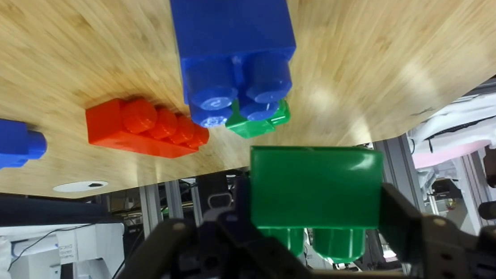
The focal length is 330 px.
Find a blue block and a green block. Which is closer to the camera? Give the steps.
Blue block: pixel (236, 30), depth ≈ 17.5 cm
Green block: pixel (314, 186), depth ≈ 15.0 cm
Comparison: 15.0 < 17.5
Closer to the camera: green block
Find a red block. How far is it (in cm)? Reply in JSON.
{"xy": [143, 133], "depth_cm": 30.1}
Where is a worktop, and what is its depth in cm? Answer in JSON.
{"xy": [352, 85], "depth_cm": 35.7}
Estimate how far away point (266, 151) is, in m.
0.150
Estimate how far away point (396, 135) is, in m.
0.702
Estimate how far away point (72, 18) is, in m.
0.176
